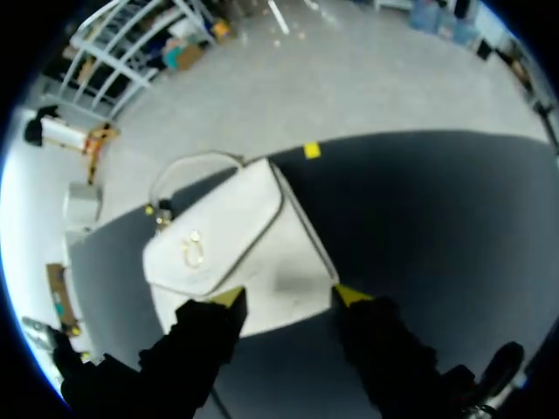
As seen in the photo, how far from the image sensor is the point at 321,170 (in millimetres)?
187

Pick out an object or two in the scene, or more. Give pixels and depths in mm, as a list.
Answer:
- bag (237, 245): 136 mm

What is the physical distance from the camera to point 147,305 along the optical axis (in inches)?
9.39

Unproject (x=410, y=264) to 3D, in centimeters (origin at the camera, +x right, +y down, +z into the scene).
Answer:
(12.5, 4.9, 15.6)

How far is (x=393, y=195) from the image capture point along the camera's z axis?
167mm

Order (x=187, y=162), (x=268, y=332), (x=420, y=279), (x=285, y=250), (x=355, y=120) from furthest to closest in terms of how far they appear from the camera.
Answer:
(x=355, y=120)
(x=187, y=162)
(x=268, y=332)
(x=420, y=279)
(x=285, y=250)

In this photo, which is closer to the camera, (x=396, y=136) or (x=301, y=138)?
(x=396, y=136)

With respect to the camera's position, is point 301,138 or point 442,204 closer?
point 442,204

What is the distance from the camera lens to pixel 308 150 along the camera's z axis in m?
0.190

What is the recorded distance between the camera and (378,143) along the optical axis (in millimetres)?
174

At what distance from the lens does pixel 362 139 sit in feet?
0.584

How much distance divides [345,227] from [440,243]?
0.112 meters

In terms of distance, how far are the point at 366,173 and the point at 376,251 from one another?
3.16 inches

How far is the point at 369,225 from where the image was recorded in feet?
0.561

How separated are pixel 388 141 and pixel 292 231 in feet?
0.485

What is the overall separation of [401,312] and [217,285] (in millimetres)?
185

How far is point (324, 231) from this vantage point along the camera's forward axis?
181 millimetres

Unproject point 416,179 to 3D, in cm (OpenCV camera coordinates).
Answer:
(13.7, -4.0, 16.1)
